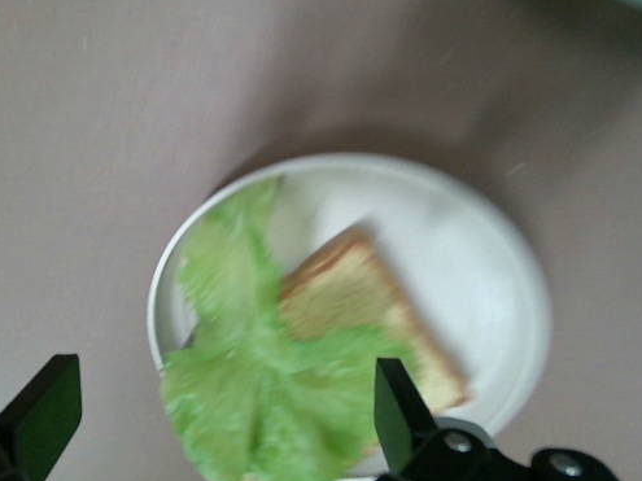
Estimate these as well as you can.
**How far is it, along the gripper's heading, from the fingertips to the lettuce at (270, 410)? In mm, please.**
approx. 52 mm

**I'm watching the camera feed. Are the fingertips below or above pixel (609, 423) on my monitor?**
above

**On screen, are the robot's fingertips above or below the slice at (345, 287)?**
below

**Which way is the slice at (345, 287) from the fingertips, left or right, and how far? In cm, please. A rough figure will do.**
right: 5 cm

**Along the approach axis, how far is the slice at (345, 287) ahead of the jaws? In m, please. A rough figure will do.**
approx. 0.08 m

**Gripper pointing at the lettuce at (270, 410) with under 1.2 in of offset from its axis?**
no

